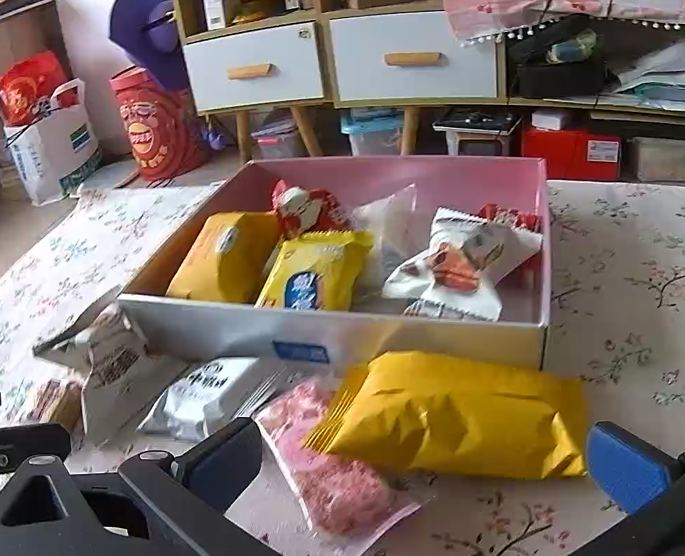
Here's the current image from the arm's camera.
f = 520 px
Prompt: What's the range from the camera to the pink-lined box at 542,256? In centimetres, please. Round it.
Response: 28 cm

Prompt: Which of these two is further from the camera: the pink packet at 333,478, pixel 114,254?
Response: pixel 114,254

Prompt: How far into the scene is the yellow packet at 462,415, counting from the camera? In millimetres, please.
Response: 195 mm

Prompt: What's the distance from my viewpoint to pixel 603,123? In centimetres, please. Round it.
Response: 99 cm

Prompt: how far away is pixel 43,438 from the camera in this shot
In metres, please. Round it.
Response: 0.20 m

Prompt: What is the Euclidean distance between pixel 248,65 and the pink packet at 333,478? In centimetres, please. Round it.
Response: 116 cm

